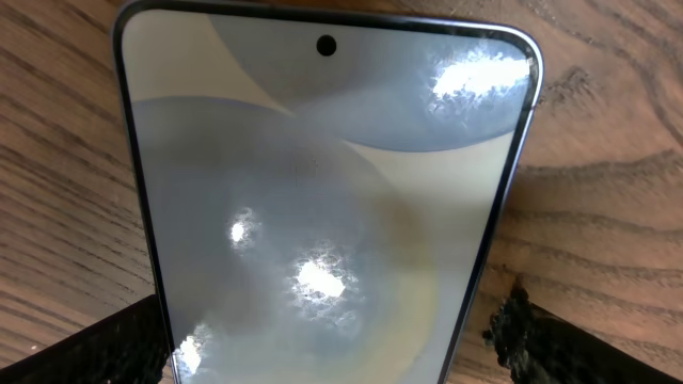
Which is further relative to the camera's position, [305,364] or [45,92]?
[305,364]

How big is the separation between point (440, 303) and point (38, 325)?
113mm

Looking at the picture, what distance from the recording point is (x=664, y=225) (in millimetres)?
82

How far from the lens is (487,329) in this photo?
0.317ft

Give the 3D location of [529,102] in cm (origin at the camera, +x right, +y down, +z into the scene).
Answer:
(3.6, -1.8, 6.7)

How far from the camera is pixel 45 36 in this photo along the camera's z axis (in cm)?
6.6

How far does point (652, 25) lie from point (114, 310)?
14.1cm

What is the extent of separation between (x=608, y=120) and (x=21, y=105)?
0.122m

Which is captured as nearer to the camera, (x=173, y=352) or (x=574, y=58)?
(x=574, y=58)

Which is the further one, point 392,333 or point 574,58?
point 392,333

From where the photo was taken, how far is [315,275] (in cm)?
8.3

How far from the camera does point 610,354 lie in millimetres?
64

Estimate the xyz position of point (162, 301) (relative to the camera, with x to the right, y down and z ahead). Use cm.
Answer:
(-4.6, 2.8, 8.9)

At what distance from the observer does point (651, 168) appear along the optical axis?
76 mm

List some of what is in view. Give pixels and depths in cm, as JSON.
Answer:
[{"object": "table", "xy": [608, 224], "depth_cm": 8.2}, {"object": "phone", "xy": [320, 192], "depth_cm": 7.4}]

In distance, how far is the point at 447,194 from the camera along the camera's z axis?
7.4 cm

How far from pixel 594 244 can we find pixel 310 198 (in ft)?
0.231

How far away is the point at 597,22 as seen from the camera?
0.209 ft
